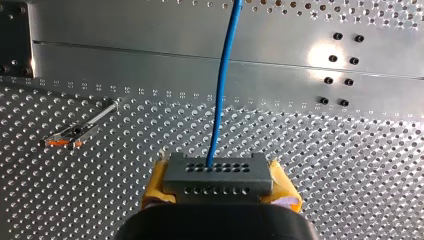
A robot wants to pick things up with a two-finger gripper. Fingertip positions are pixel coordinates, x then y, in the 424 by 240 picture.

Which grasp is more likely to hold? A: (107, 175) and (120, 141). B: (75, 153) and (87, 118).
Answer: B

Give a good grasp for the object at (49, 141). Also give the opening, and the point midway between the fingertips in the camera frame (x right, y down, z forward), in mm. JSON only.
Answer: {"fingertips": [[64, 150], [81, 119]], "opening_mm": 41, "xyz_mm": [-145, 7, 312]}

